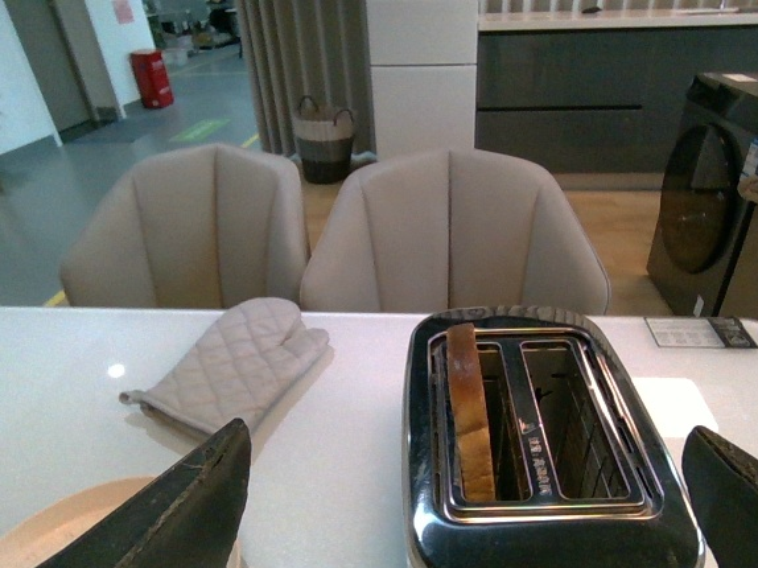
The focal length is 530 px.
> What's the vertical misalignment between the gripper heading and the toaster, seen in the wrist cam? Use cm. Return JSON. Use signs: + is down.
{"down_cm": 14.9}
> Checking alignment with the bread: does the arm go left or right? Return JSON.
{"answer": "right"}
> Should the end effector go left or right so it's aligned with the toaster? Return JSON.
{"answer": "right"}
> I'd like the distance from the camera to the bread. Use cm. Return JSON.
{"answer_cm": 30.8}
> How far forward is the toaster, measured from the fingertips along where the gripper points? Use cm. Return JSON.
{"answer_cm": 8.3}
